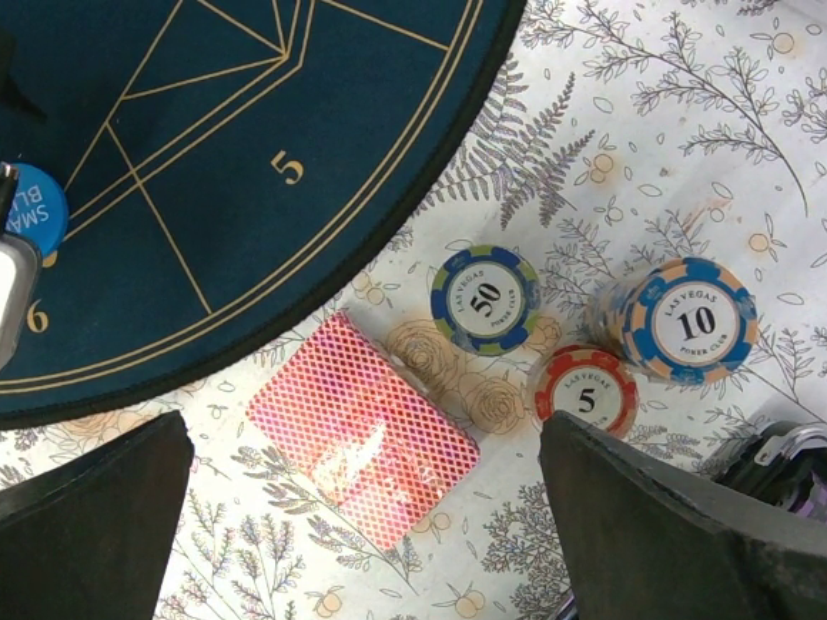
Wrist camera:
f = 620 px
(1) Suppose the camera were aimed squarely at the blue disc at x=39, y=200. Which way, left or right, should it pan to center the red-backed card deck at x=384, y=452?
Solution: right
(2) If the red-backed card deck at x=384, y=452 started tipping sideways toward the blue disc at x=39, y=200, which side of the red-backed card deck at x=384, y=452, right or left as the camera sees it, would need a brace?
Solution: left
